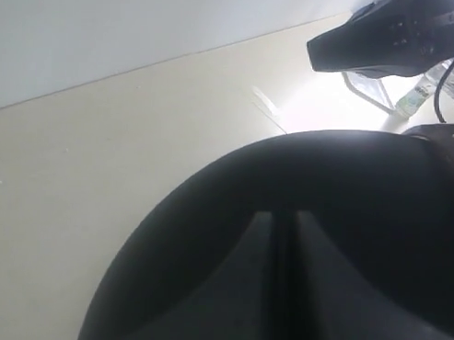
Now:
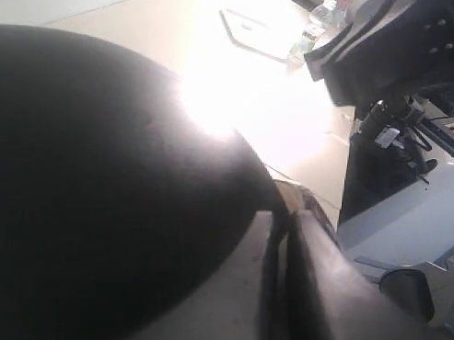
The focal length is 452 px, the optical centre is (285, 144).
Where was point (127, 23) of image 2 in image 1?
[264, 58]
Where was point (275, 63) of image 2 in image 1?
[386, 114]
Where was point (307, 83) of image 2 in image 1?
hidden
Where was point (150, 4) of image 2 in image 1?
[280, 41]
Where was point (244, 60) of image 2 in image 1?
[359, 107]
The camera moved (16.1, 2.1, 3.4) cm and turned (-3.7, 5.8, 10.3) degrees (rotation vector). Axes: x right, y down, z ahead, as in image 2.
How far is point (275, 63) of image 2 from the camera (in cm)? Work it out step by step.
In image 1: (386, 114)
Lens distortion: small
Corrected for the turn = (386, 114) rotated by (3.7, -5.8, -10.3) degrees = (330, 72)
Disparity in x = 330 - 275 = 55 px
Pixels from centre = 330 - 285 = 45 px
Depth = (focal length × move right - pixels from centre × move ahead) / disparity = (452 × 16.1 - 45 × 3.4) / 55 = (7277.2 - 153) / 55 = 7124.2 / 55 = 129.5 cm
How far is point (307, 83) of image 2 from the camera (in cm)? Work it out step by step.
In image 1: hidden, so can't triangulate
Depth by eye ≈ 130.8 cm
